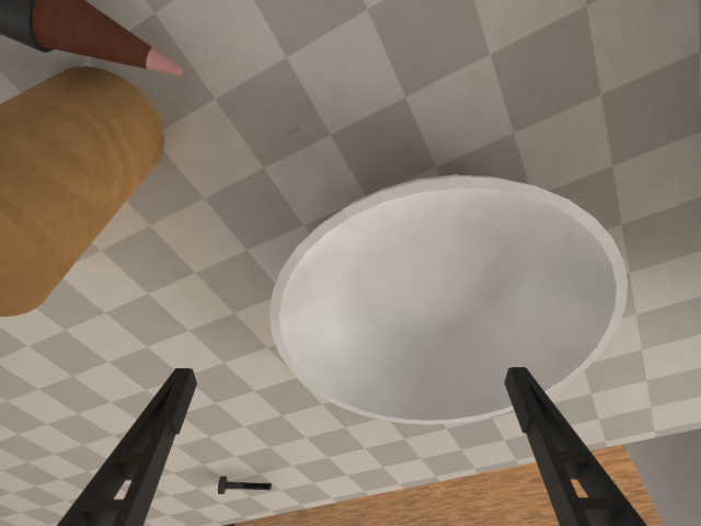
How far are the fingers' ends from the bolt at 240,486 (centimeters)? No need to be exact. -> 17
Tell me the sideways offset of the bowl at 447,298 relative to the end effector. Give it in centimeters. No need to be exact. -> right 4
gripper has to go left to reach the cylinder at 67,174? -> Yes.
